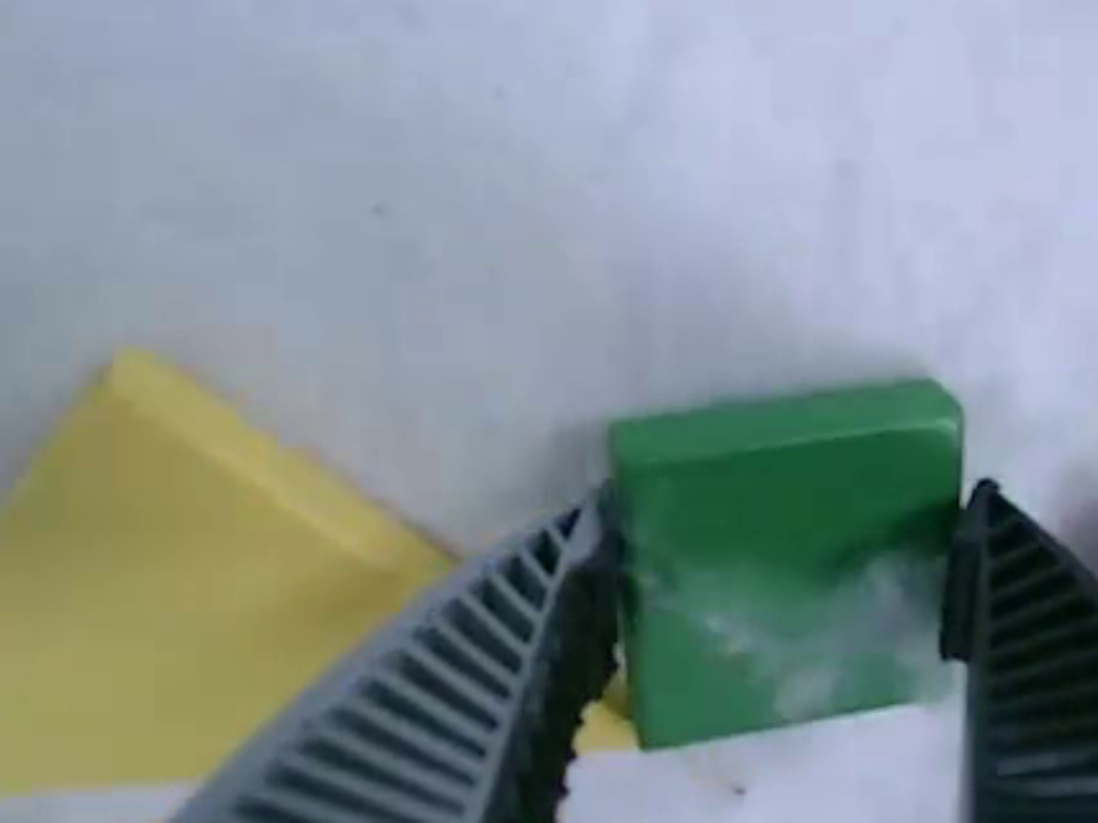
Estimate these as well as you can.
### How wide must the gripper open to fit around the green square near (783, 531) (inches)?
1.3 inches

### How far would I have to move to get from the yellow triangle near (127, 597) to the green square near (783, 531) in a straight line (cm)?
6.8 centimeters

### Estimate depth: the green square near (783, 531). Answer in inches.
4.5 inches

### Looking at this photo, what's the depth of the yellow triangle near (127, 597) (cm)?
12.1 centimeters

